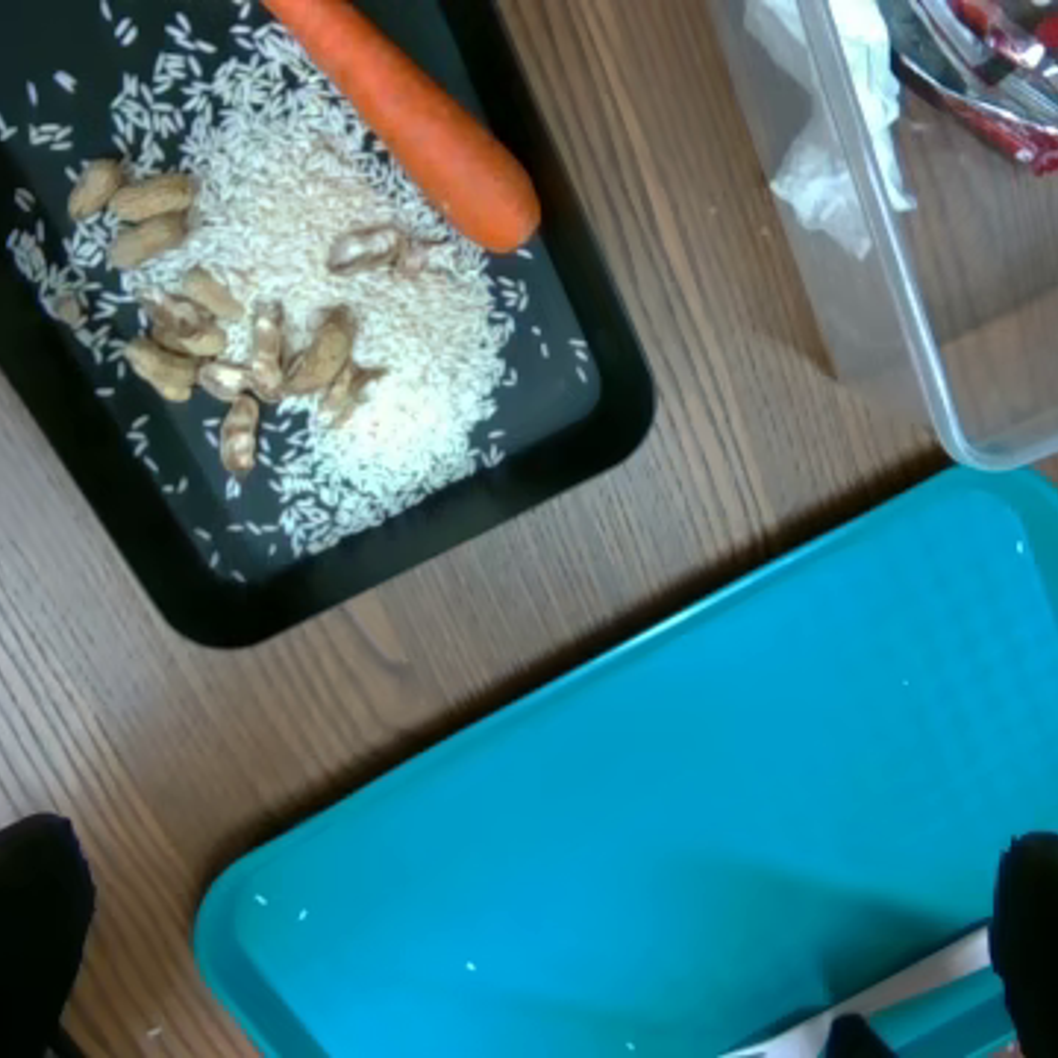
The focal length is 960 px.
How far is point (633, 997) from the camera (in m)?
0.449
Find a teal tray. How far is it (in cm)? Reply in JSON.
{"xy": [700, 839], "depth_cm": 43.0}
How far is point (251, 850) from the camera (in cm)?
39.5
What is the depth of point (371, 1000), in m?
0.424
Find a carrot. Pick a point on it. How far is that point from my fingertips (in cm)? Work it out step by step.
Where the fingertips would meet: at (535, 870), depth ≈ 9.5 cm
Carrot: at (459, 163), depth ≈ 31.0 cm
Ahead = object depth − fingertip depth = 31.0 − 9.5 = 21.5 cm
Right of the fingertips ≈ -2.7 cm
Down from the fingertips ≈ -15.4 cm
Total distance = √(ahead² + right² + down²) = √(21.5² + (-2.7)² + (-15.4)²) = 26.6 cm
